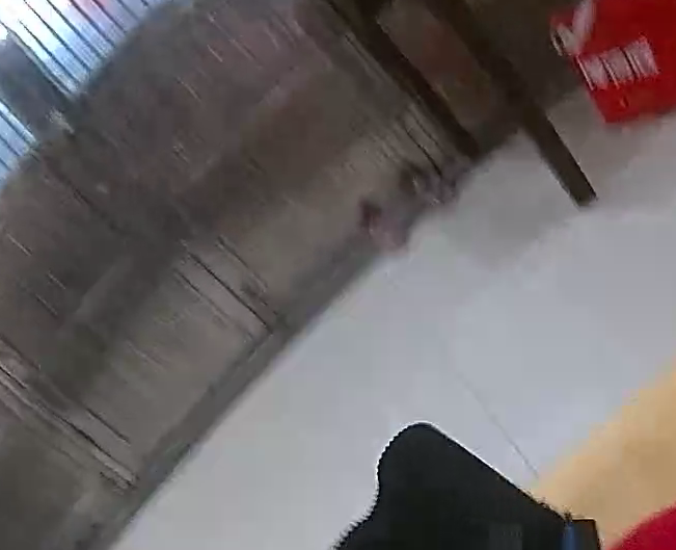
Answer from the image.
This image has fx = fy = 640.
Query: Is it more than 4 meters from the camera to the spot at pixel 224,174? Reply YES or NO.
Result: NO.
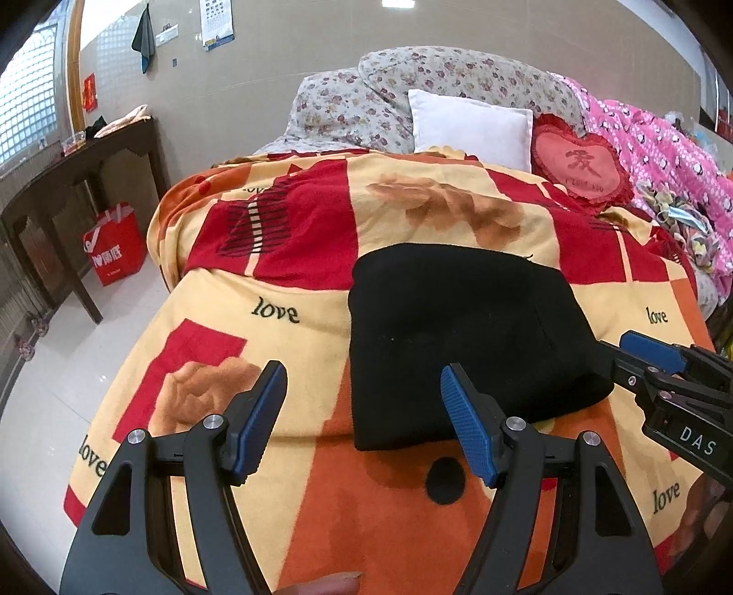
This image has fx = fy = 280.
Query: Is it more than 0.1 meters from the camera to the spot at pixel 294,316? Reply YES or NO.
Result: YES.
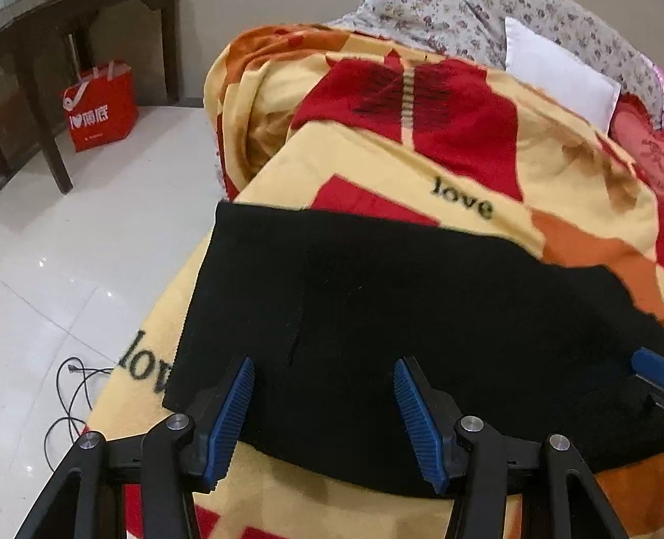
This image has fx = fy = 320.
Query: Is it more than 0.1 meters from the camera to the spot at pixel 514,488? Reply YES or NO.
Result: NO.
